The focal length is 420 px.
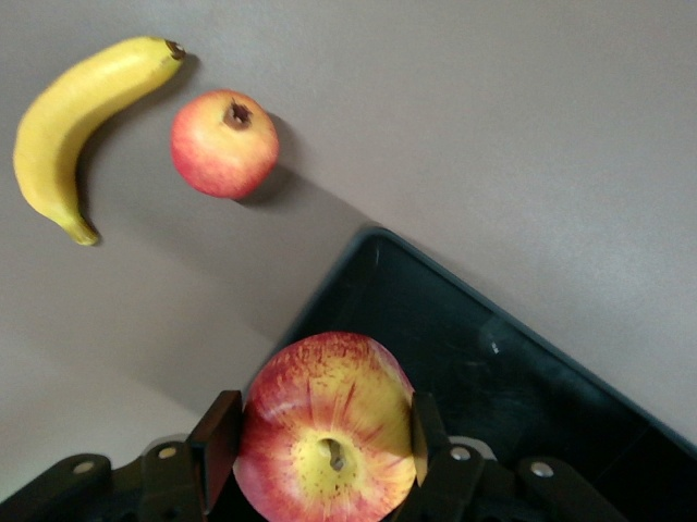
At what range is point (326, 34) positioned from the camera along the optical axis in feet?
1.077

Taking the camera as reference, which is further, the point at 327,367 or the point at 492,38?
the point at 492,38

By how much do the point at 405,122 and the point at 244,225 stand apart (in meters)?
0.163

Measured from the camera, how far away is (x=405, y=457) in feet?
0.469

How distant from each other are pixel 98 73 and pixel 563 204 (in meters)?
0.379

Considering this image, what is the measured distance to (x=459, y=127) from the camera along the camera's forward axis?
1.114ft

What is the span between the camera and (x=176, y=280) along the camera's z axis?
0.389 metres

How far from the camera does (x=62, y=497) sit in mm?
94

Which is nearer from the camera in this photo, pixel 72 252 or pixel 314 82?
pixel 314 82

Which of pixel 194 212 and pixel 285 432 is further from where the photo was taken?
pixel 194 212

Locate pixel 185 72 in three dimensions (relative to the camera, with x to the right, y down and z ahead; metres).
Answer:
(-0.136, -0.158, 0.343)

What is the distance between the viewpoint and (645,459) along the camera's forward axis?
406 millimetres

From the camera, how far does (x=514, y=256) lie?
0.363 m

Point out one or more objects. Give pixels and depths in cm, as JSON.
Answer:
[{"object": "apple", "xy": [325, 430], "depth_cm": 14.0}]

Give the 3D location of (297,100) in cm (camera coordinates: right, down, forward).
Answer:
(-4.4, -13.4, 34.2)

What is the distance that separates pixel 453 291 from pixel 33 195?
0.363 meters

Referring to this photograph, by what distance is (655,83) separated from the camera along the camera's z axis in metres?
0.323

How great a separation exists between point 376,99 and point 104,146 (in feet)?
0.780
